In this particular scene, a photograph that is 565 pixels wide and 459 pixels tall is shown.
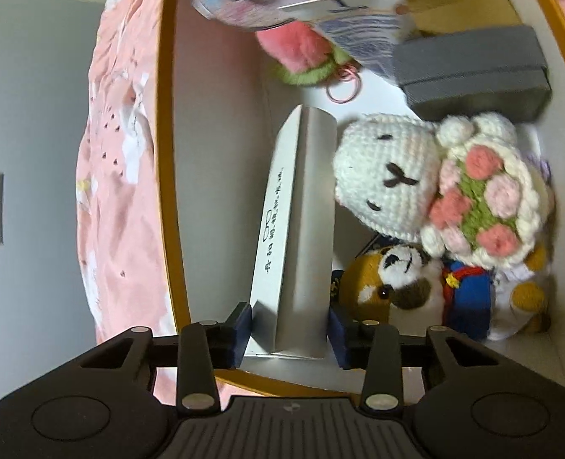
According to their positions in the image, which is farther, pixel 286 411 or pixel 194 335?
pixel 194 335

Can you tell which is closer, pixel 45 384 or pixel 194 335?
pixel 45 384

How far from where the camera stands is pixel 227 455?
0.045 m

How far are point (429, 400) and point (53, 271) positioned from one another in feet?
4.928

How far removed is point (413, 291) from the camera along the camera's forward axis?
0.130 meters

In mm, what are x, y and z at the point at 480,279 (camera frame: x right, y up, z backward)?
(91, -23, -122)

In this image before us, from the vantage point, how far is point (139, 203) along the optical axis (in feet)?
1.342

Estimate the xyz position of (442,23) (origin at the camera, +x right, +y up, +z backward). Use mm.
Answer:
(93, 122, -137)

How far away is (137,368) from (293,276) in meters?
0.077

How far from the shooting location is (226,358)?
98 mm

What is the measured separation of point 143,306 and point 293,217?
0.342 m

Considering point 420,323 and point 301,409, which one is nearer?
point 301,409

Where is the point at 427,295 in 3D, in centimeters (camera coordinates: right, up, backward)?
(6.6, -3.0, -12.8)

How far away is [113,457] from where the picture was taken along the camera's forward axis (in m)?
0.039

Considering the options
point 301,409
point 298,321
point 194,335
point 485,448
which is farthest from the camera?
point 298,321

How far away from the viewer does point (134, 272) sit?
0.412 m

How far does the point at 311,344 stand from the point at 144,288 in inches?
13.40

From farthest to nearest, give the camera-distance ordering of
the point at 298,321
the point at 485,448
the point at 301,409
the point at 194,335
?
the point at 298,321 → the point at 194,335 → the point at 301,409 → the point at 485,448

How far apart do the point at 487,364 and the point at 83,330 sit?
155.9 cm

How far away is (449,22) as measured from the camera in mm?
134

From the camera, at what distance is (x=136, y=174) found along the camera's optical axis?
42.7cm

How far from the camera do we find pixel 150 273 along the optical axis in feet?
1.273

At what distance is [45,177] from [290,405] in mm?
1499
